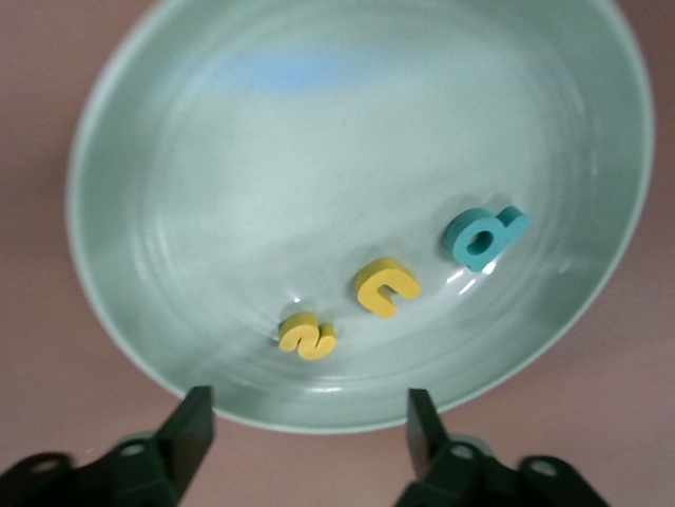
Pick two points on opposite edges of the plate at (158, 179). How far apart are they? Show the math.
True size ≈ 19.2 cm
Edges: (68, 216), (638, 216)
Size in the image = 638 - 68 = 570 px
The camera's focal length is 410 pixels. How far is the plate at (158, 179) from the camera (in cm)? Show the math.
Depth = focal length · true size / size in the image = 410 · 19.2 / 570 = 13.8 cm
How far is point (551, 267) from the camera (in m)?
0.176
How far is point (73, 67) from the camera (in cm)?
12.0
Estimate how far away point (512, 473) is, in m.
0.107
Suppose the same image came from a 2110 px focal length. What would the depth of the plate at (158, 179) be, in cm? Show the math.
Depth = focal length · true size / size in the image = 2110 · 19.2 / 570 = 71.1 cm
